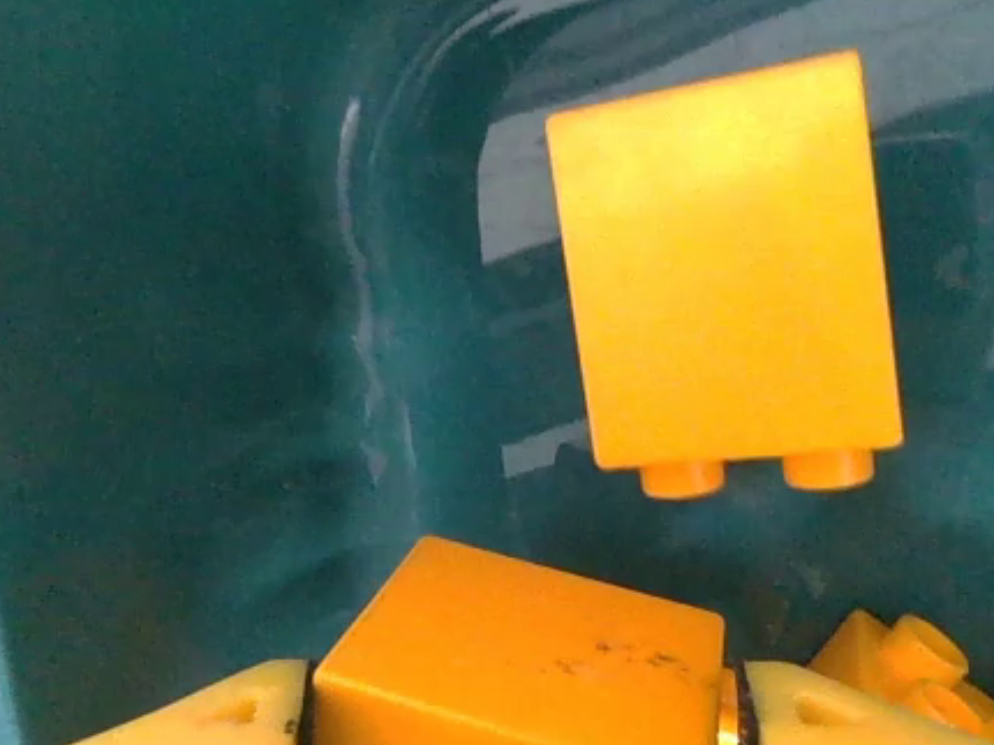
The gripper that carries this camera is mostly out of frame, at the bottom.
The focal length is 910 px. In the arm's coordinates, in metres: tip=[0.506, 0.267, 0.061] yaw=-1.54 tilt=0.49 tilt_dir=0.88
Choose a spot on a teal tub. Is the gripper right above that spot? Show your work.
Teal tub: at (132, 271)
Where the gripper would land: (531, 716)
Error right in the picture ≈ -0.047 m
Error up in the picture ≈ 0.044 m
Picture right, in the arm's axes = (cos(yaw), sin(yaw)) = (cos(-1.54), sin(-1.54)) = (0.031, -1.000)
Picture up, in the arm's axes = (-sin(yaw), cos(yaw)) = (1.000, 0.031)
Move = error right · picture right + error up · picture up = -0.047 · (0.031, -1.000) + 0.044 · (1.000, 0.031) = (0.043, 0.048) m
Goal = tip + move = (0.506, 0.267) + (0.043, 0.048) = (0.549, 0.315) m
Distance to move = √(0.043² + 0.048²) = 0.064 m
Lined up (within 0.02 m)? 0.064 ≥ 0.02, so no
